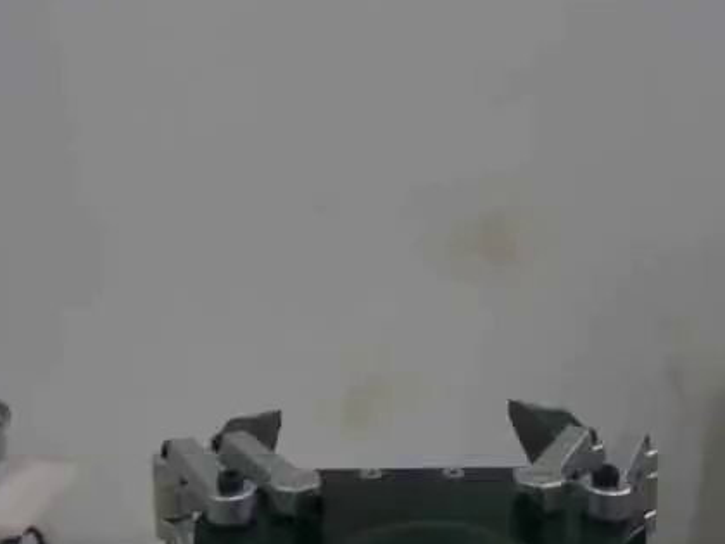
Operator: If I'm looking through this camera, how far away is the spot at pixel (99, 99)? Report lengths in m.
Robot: About 0.603m from the camera.
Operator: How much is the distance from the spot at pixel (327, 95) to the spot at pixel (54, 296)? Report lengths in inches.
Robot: The distance is about 14.4in.
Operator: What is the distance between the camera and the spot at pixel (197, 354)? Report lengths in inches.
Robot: Roughly 24.4in.
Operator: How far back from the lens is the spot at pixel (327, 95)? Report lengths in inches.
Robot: About 24.1in from the camera.
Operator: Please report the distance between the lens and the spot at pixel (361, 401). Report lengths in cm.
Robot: 62.9cm from the camera.
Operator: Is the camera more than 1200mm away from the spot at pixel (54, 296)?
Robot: Nope
